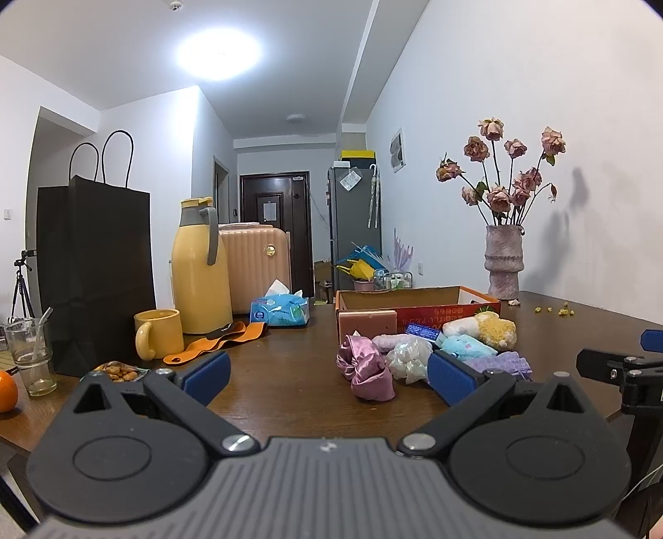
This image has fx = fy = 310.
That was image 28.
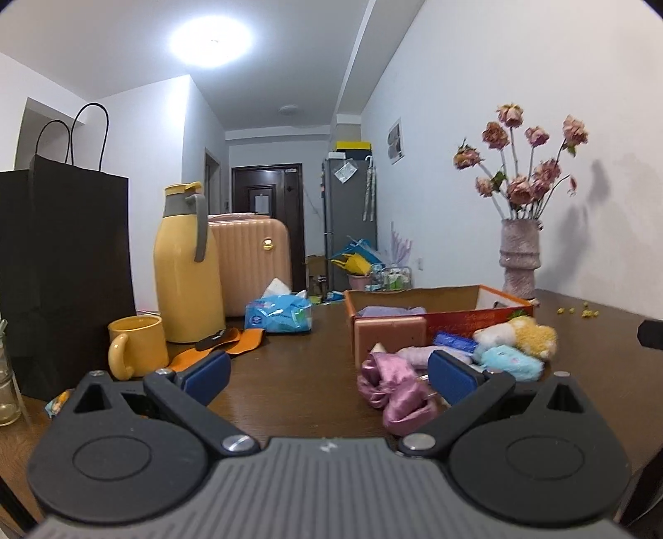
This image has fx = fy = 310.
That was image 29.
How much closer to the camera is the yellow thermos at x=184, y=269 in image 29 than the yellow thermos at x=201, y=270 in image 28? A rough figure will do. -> 11 centimeters
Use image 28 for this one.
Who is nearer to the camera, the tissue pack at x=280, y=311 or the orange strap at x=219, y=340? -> the orange strap
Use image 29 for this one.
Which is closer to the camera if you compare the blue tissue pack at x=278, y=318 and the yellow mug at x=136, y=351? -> the yellow mug
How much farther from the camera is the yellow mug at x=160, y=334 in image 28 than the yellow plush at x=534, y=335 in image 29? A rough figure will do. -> 11 centimeters
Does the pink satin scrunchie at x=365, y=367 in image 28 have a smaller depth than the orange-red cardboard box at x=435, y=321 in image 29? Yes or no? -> yes
